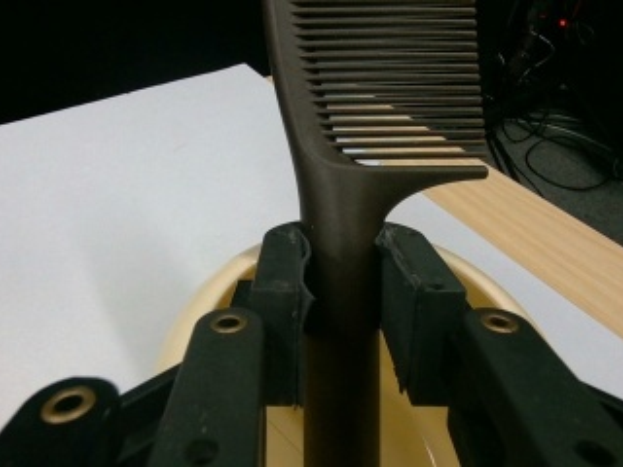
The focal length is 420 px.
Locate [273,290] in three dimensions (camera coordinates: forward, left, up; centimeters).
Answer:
(7.5, 0.7, -1.0)

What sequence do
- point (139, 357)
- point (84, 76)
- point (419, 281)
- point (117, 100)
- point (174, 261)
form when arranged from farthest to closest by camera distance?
point (84, 76) > point (117, 100) > point (174, 261) > point (139, 357) > point (419, 281)

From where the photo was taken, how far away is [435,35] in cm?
9.9

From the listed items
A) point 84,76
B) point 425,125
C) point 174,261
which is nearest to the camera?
point 425,125

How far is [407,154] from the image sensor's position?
9.6cm

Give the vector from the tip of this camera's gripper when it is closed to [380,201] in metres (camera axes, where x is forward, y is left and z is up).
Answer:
(-0.017, -0.008, 0.014)

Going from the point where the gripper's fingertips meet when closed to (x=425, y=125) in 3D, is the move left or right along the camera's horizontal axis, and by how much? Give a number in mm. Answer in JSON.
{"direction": "right", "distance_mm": 19}

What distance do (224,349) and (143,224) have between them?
22.0cm

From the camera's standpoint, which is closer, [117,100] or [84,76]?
[117,100]

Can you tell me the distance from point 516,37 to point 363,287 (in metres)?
1.743

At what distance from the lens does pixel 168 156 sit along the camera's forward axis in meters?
0.312

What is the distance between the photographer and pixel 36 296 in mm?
221

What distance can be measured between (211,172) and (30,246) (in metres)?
0.121

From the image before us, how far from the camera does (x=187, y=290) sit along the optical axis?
229 millimetres

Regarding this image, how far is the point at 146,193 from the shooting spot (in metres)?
0.283

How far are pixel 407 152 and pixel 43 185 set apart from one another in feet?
0.906

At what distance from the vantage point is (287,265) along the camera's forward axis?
8.4 cm

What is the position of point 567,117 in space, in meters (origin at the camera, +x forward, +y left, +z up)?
(1.659, -1.000, 0.453)

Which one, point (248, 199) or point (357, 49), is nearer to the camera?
point (357, 49)

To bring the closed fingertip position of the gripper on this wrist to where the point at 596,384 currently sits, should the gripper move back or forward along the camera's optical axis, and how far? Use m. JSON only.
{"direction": "forward", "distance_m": 0.086}

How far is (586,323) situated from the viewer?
223 mm

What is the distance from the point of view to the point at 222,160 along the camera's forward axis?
31.2 centimetres

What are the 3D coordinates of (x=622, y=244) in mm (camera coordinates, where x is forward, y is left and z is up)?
(1198, -875, -30)

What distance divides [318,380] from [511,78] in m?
1.758

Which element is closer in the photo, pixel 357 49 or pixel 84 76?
pixel 357 49

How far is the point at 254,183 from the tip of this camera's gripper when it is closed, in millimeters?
193

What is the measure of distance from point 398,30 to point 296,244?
5.5cm
